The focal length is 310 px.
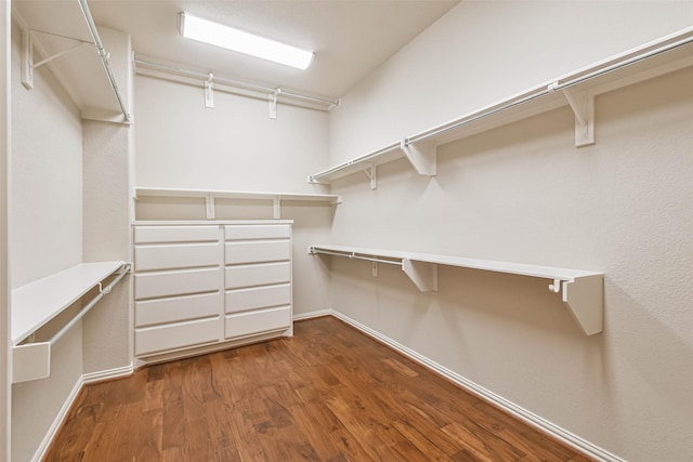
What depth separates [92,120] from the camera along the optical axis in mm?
2268

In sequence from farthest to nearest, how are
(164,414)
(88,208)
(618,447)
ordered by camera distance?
1. (88,208)
2. (164,414)
3. (618,447)

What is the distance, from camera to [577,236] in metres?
1.51

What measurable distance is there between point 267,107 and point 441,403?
3.23 metres

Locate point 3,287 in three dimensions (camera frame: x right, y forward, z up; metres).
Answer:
(-0.79, 0.72, -0.13)

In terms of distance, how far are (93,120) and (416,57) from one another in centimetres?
250

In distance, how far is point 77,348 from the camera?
212cm

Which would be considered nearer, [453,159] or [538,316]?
[538,316]

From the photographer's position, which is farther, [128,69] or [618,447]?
[128,69]

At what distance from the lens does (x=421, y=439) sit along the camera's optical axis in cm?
159

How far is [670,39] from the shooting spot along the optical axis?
1.03 meters

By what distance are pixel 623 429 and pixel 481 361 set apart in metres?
0.71

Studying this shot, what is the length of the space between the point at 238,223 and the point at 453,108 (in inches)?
80.1

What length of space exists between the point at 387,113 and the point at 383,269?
1451mm

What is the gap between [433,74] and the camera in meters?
2.34

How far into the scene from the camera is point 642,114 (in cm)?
130

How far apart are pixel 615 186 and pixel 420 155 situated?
115cm

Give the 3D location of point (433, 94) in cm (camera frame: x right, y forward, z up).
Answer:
(66, 234, 103)

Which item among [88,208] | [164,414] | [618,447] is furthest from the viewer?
[88,208]

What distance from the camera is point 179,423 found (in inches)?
69.9

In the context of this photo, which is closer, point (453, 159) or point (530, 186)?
point (530, 186)

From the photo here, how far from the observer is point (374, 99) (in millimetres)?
3043

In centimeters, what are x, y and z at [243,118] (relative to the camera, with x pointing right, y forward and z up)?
(-111, 331, 121)
